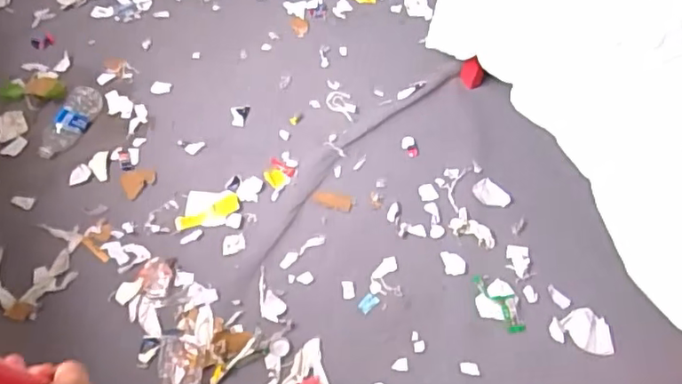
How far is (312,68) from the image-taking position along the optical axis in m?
1.708

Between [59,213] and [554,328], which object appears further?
[59,213]

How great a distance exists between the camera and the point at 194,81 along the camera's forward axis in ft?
5.475

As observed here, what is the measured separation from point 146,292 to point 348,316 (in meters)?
0.443

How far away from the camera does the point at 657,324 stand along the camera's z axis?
1193 mm

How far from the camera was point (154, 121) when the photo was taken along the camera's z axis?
157.7 centimetres

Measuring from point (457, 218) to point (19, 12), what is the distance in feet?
4.796

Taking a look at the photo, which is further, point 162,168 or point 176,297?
point 162,168

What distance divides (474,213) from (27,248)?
3.477 ft

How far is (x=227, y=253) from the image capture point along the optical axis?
1370 mm

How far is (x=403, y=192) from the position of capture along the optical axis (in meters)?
1.473

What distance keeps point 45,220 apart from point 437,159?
0.967 meters

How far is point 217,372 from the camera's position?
119.8 cm

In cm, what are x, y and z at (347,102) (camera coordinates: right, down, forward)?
(1.8, -24.7, 163.9)

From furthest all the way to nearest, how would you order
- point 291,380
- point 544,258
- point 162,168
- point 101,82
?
point 101,82 → point 162,168 → point 544,258 → point 291,380

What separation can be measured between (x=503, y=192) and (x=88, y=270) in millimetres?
1000

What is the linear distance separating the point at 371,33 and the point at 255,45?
1.162 feet

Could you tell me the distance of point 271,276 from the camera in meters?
1.348

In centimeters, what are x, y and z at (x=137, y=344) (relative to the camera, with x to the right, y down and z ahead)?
(-42.8, 32.0, 124.3)

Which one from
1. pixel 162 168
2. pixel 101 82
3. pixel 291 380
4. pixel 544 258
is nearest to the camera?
pixel 291 380

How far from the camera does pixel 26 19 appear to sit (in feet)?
5.939

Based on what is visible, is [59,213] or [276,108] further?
[276,108]

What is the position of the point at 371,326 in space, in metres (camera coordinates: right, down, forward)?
(0.067, 0.293, 1.288)
